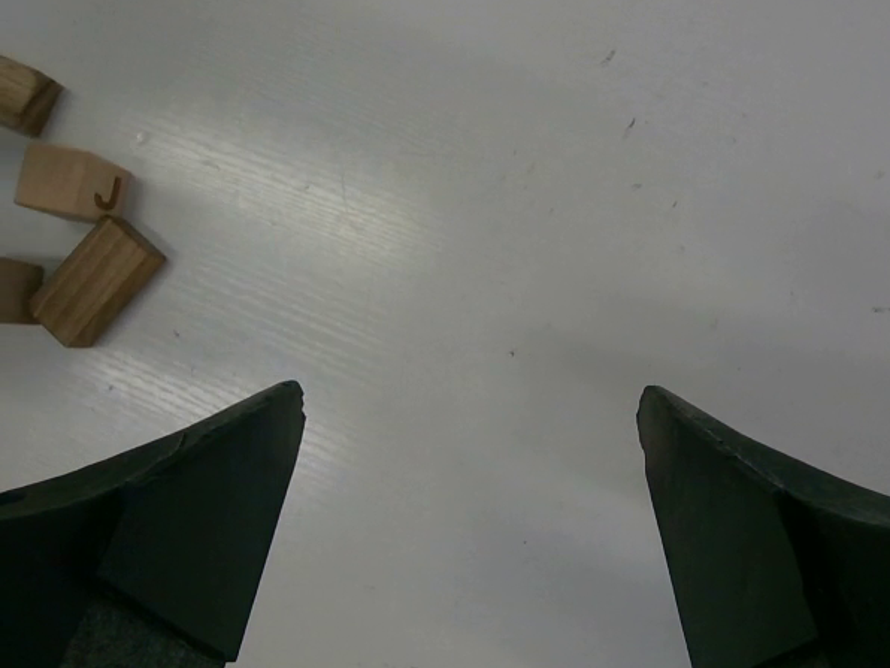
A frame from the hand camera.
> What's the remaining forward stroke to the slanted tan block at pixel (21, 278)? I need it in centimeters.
11
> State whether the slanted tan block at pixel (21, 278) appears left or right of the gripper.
left
